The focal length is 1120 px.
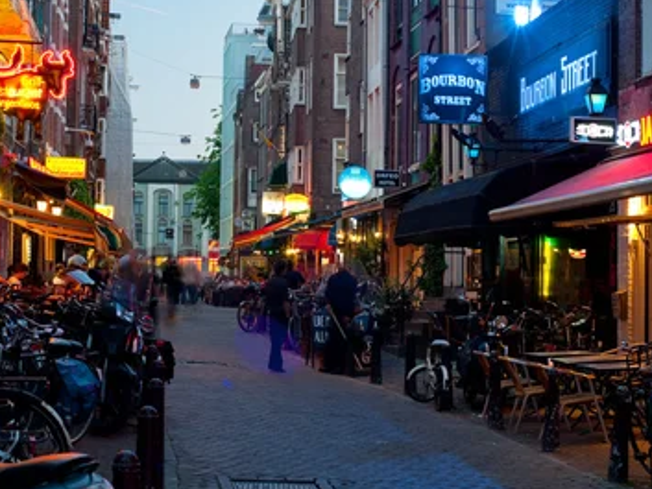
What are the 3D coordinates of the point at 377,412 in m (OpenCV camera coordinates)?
(0.62, 2.00, 13.30)

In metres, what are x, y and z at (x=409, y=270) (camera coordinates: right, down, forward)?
(1.87, 0.58, 25.01)

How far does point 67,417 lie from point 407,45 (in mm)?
19663

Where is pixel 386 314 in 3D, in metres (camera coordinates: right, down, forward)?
(1.20, 1.38, 21.94)

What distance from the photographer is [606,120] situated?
45.8 feet

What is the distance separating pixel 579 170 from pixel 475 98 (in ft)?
11.7

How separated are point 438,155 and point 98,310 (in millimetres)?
14336

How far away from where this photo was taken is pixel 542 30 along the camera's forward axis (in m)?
17.8

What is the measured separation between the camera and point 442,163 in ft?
79.0

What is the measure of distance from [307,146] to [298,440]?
124 ft

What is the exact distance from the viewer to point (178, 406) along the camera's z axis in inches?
517

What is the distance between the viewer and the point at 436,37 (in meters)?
24.7

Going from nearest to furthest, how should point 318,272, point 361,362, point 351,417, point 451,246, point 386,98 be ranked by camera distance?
point 351,417 < point 361,362 < point 451,246 < point 386,98 < point 318,272

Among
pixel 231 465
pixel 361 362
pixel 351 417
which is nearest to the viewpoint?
pixel 231 465

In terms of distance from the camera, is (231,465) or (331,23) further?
(331,23)

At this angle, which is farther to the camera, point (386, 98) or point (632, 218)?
point (386, 98)

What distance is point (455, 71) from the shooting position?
18.6 metres

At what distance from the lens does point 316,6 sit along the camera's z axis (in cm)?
4691

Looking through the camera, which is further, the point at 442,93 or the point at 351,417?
the point at 442,93

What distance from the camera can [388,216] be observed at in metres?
29.1

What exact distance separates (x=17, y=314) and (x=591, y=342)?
310 inches

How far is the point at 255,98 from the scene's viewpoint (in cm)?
7629

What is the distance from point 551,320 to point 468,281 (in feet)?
21.5
